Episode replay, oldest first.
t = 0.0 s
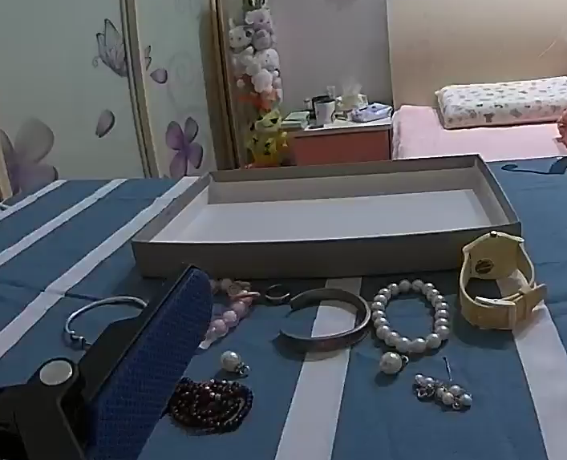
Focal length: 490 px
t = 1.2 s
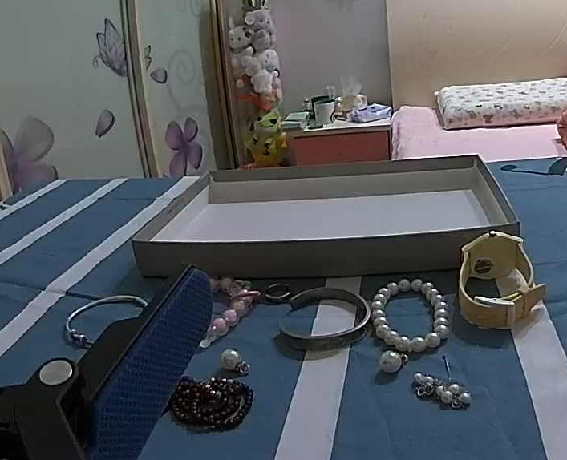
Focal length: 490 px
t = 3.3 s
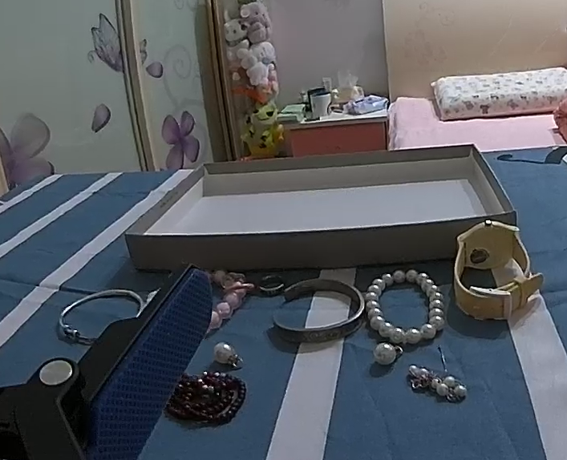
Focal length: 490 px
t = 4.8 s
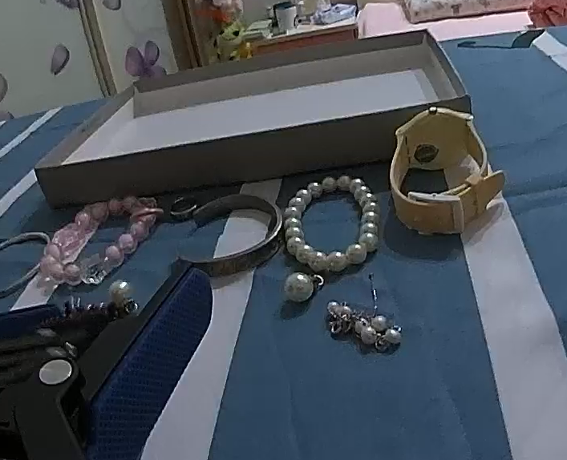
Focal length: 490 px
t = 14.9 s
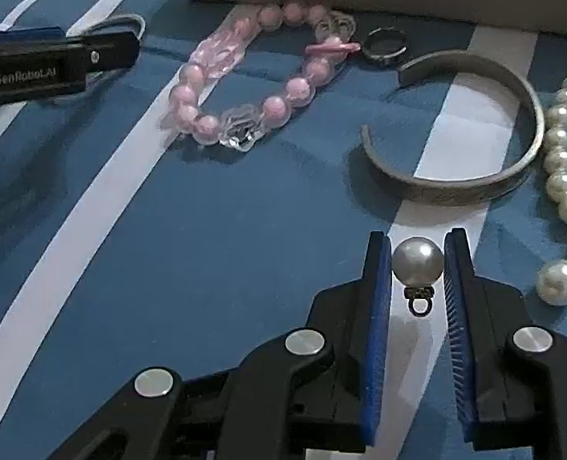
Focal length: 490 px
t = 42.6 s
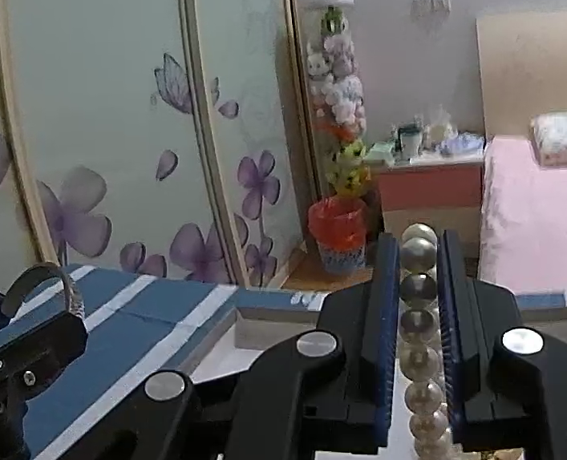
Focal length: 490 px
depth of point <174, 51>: 60.7 inches
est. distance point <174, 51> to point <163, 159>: 14.0 inches
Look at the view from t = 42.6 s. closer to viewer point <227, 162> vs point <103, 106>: point <103, 106>
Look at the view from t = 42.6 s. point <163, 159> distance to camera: 60.3 inches
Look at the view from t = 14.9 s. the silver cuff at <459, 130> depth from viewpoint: 6.5 inches
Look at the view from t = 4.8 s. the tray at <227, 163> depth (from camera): 12.6 inches
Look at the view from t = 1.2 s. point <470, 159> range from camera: 20.9 inches
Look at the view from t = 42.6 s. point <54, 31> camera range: 42.6 inches
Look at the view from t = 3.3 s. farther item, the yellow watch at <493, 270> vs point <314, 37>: point <314, 37>
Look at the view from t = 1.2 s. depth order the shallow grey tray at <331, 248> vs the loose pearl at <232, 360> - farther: the shallow grey tray
